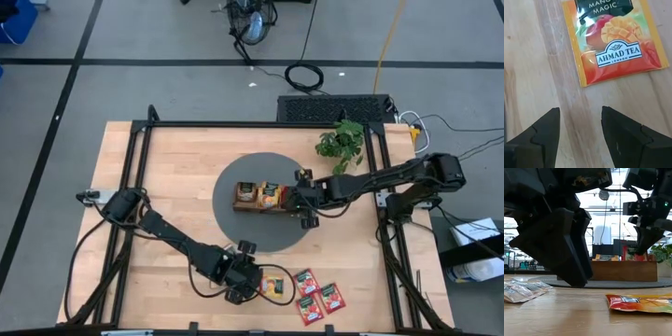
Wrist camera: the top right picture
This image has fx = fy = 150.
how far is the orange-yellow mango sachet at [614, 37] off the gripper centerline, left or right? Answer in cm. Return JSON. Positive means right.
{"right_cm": 2.7}
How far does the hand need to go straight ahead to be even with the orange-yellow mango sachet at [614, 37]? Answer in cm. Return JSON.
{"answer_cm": 2.7}
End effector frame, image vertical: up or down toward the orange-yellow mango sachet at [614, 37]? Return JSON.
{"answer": "up"}
